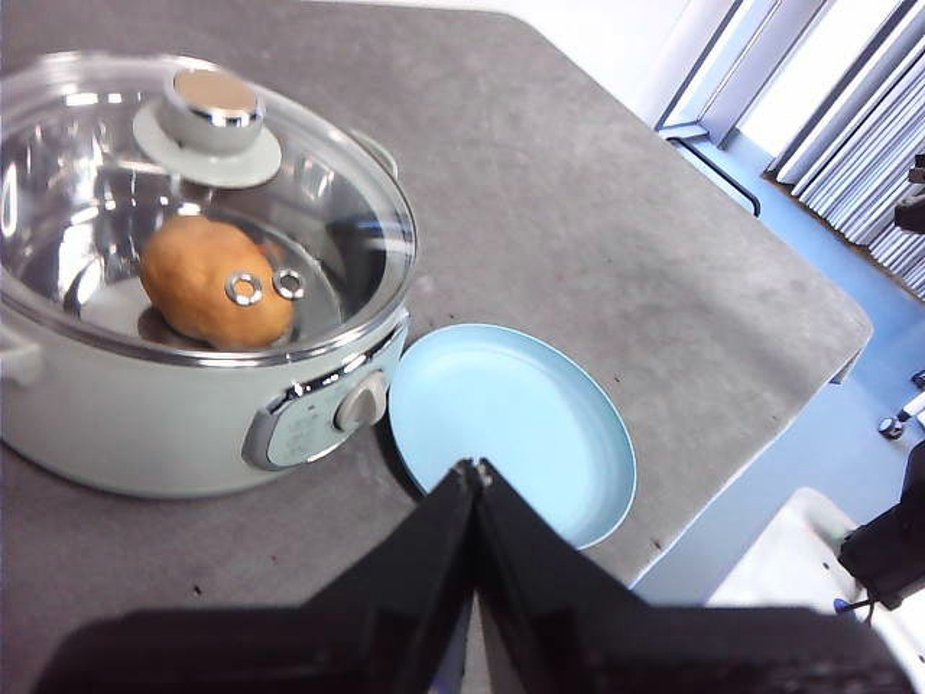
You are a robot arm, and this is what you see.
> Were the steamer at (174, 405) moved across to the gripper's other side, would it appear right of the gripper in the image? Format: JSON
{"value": "yes"}
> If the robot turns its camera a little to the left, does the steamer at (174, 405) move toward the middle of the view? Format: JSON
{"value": "yes"}
